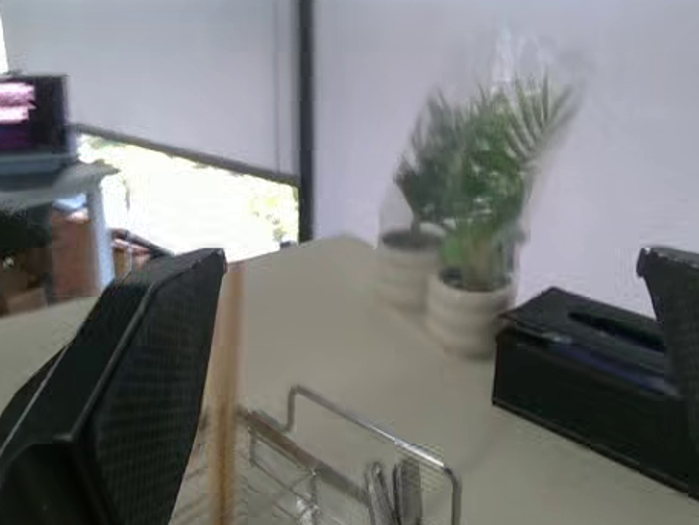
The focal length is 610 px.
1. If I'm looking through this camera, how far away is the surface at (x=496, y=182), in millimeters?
It's 601 mm away.
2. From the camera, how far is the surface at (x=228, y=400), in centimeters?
The surface at (x=228, y=400) sits about 33.6 cm away.
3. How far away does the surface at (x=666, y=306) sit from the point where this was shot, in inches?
It's roughly 3.9 in from the lens.
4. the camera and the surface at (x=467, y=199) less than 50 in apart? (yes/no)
Yes.
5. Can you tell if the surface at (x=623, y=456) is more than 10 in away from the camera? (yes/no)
Yes.
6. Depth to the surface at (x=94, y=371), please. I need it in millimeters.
Close to 64 mm.
